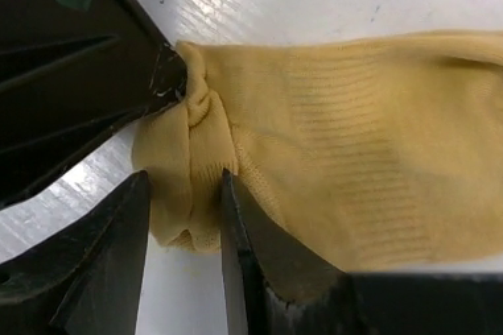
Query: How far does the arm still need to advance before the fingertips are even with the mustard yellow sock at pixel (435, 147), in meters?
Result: 0.009 m.
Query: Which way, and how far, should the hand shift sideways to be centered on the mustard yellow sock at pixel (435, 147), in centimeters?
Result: Right: 7.3 cm.
